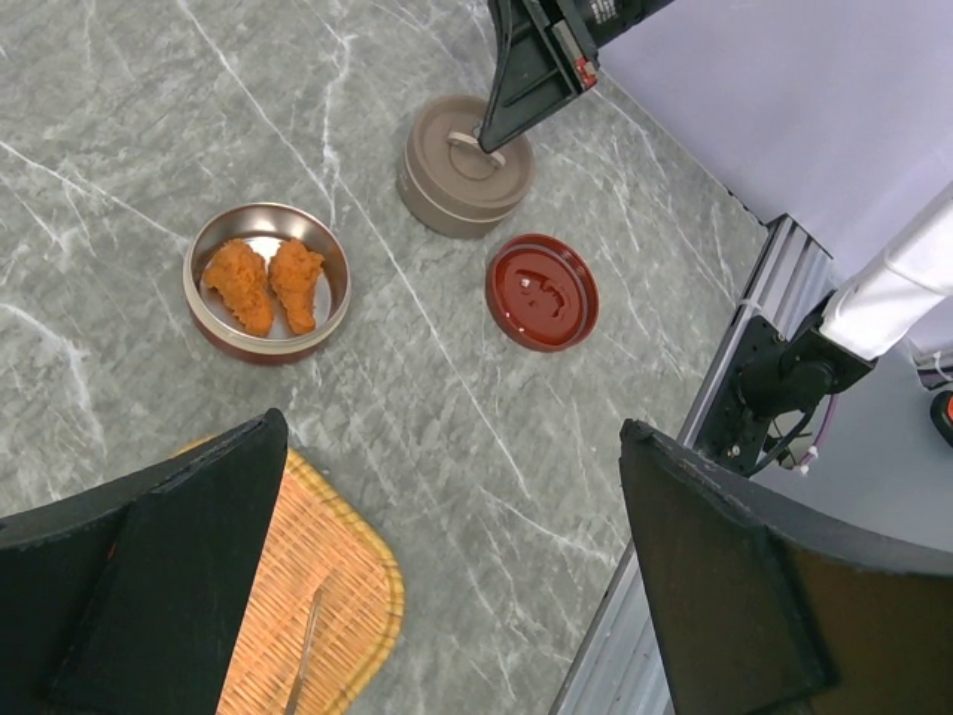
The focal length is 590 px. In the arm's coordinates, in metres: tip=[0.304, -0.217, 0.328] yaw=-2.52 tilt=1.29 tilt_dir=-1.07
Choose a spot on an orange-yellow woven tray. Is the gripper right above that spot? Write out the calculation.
Orange-yellow woven tray: at (319, 542)
Going straight down, the gripper lands at: (301, 531)
Offset right in the image ≈ 0.013 m
Offset up in the image ≈ -0.007 m
Image right, in the arm's axes = (cos(yaw), sin(yaw)) = (cos(-2.52), sin(-2.52)) = (-0.813, -0.582)
Image up, in the arm's axes = (-sin(yaw), cos(yaw)) = (0.582, -0.813)
Move = offset right × image right + offset up × image up = 0.013 × (-0.813, -0.582) + (-0.007) × (0.582, -0.813) = (-0.015, -0.002) m
Goal = tip + move = (0.304, -0.217) + (-0.015, -0.002) = (0.289, -0.219) m
Length of the move = √((-0.015)² + (-0.002)²) = 0.015 m
Lined up (within 0.02 m)? 0.015 < 0.02, so yes
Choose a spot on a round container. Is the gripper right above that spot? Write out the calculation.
Round container: at (262, 224)
Going straight down, the gripper lands at: (301, 531)
Offset right in the image ≈ -0.059 m
Offset up in the image ≈ 0.218 m
Image right, in the arm's axes = (cos(yaw), sin(yaw)) = (cos(-2.52), sin(-2.52)) = (-0.813, -0.582)
Image up, in the arm's axes = (-sin(yaw), cos(yaw)) = (0.582, -0.813)
Move = offset right × image right + offset up × image up = -0.059 × (-0.813, -0.582) + 0.218 × (0.582, -0.813) = (0.175, -0.143) m
Goal = tip + move = (0.304, -0.217) + (0.175, -0.143) = (0.479, -0.360) m
Length of the move = √(0.175² + (-0.143)²) = 0.226 m
Lined up (within 0.02 m)? 0.226 ≥ 0.02, so no
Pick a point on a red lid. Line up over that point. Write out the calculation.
Red lid: at (541, 286)
Going straight down, the gripper lands at: (301, 531)
Offset right in the image ≈ 0.199 m
Offset up in the image ≈ 0.240 m
Image right, in the arm's axes = (cos(yaw), sin(yaw)) = (cos(-2.52), sin(-2.52)) = (-0.813, -0.582)
Image up, in the arm's axes = (-sin(yaw), cos(yaw)) = (0.582, -0.813)
Move = offset right × image right + offset up × image up = 0.199 × (-0.813, -0.582) + 0.240 × (0.582, -0.813) = (-0.022, -0.311) m
Goal = tip + move = (0.304, -0.217) + (-0.022, -0.311) = (0.282, -0.528) m
Length of the move = √((-0.022)² + (-0.311)²) = 0.312 m
Lined up to begin with (within 0.02 m)? 0.312 ≥ 0.02, so no
